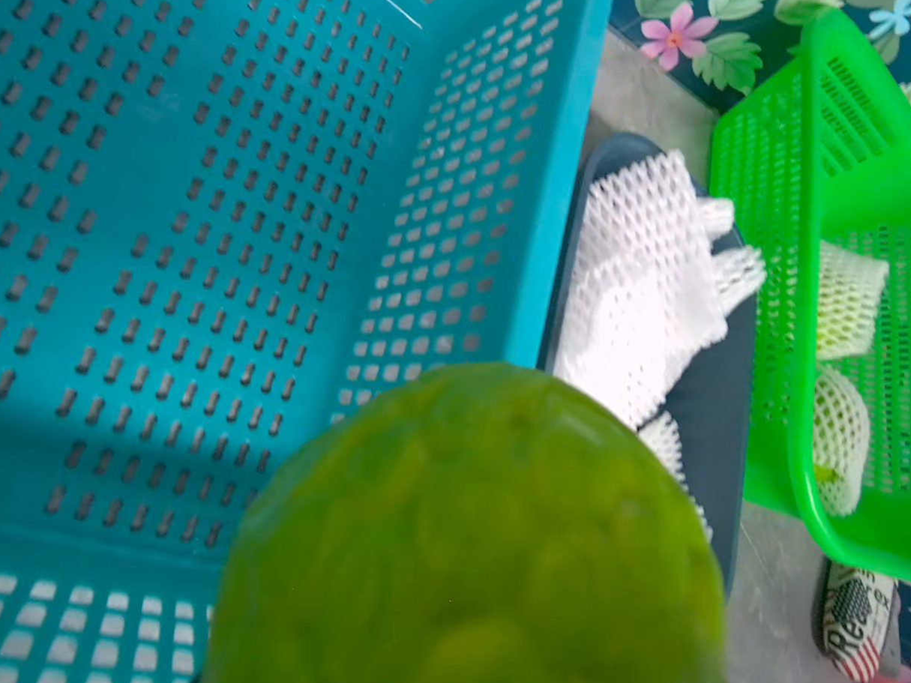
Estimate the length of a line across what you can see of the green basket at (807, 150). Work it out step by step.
Real span ≈ 35.0 cm
Opposite edges: (808, 24), (871, 570)
Span in the image = √((871 − 808)² + (570 − 24)²) = 550 px
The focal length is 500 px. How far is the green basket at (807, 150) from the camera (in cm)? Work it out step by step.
Distance = focal length × real span / span in the image = 500 × 35.0 / 550 = 31.8 cm
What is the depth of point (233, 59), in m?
0.225
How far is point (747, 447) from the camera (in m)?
0.320
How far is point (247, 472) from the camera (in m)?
0.210
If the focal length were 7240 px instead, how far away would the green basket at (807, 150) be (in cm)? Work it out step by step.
Distance = focal length × real span / span in the image = 7240 × 35.0 / 550 = 460.7 cm
